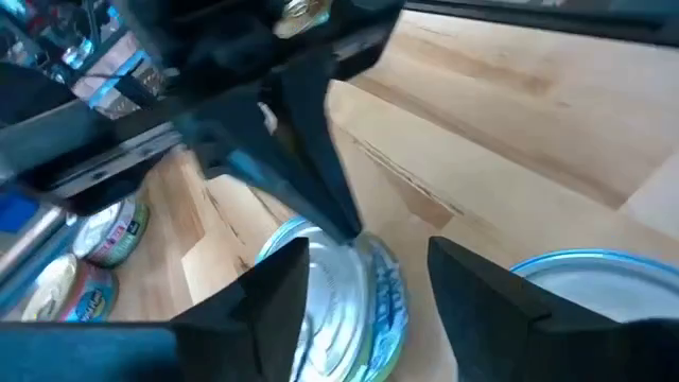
Query: Which way, left or right, is the wrong direction to pan the camera to centre the tin at pixel [74, 293]?
(1) left
(2) right
Result: (2)
Query: If the tin at pixel [74, 293] gets towed away from the middle of the image, which side goes first, right or left?
(1) right
(2) left
Result: (2)
